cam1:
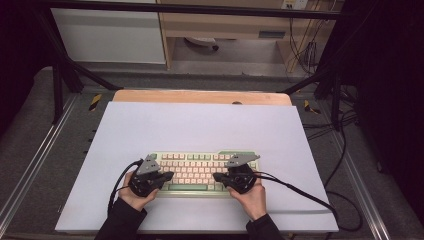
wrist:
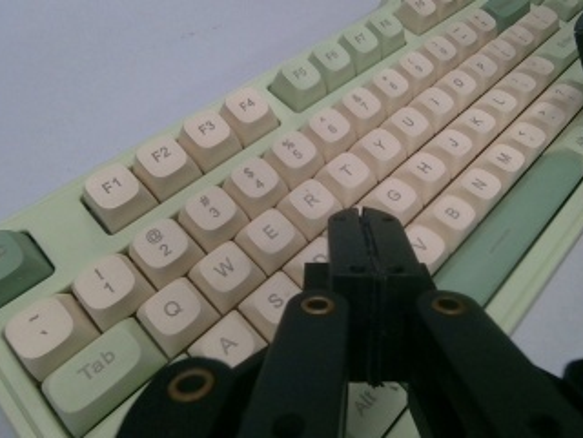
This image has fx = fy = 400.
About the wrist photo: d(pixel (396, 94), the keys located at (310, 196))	6 cm
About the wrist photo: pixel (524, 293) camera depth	13 cm
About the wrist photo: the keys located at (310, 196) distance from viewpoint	14 cm
